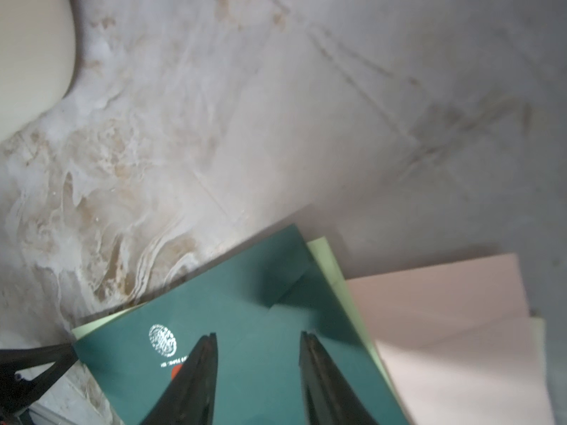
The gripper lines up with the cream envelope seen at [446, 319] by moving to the right.
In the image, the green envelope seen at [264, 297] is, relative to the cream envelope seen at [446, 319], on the left.
